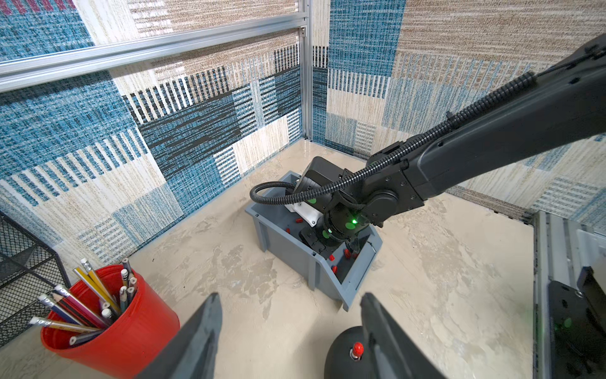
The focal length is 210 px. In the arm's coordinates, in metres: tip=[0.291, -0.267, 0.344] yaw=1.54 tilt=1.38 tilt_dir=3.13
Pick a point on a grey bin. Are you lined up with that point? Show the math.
Grey bin: pixel (304, 263)
Going straight down, the gripper lands: below the picture
Gap right in the picture: about -0.001 m
Gap up in the picture: about 0.189 m
Picture right, in the arm's axes = (cos(yaw), sin(yaw)) = (cos(1.54), sin(1.54)) = (0.031, 1.000)
Picture up, in the arm's axes = (-sin(yaw), cos(yaw)) = (-1.000, 0.031)
Move = gap right * picture right + gap up * picture up = -0.001 * (0.031, 1.000) + 0.189 * (-1.000, 0.031) = (-0.189, 0.005) m
Target = tip + move = (0.291, -0.267) + (-0.189, 0.005) = (0.102, -0.262) m
Distance to move = sqrt((-0.189)^2 + 0.005^2) = 0.189 m
Lined up (within 0.02 m)? 0.189 >= 0.02, so no
